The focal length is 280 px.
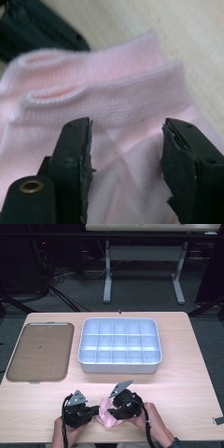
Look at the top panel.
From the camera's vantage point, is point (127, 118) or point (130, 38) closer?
point (127, 118)

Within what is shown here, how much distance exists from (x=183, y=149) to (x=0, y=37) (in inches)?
3.09

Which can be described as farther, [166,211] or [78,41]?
[78,41]

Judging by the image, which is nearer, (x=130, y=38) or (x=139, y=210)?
(x=139, y=210)

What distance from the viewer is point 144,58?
0.333ft

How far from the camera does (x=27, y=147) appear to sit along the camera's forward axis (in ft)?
0.30

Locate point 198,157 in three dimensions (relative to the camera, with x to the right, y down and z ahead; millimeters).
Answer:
(22, 11, 70)

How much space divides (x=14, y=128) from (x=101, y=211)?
0.128ft

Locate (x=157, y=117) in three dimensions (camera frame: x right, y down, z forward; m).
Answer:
(0.016, 0.002, 0.100)

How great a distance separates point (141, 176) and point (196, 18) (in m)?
0.10

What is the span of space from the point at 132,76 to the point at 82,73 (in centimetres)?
1.7

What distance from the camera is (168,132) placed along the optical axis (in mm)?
88

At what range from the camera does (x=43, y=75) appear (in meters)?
0.09

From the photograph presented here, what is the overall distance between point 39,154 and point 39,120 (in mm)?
12

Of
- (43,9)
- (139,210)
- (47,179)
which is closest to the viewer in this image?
(47,179)

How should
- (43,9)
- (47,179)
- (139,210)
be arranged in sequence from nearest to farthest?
1. (47,179)
2. (139,210)
3. (43,9)

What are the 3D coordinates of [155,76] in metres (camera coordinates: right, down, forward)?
(0.015, -0.012, 0.097)

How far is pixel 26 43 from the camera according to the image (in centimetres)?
9.7

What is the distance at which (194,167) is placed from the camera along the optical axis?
6.9 centimetres

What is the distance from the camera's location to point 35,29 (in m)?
0.11

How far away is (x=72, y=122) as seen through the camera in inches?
3.48

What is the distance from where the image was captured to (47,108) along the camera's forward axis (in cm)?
9.2
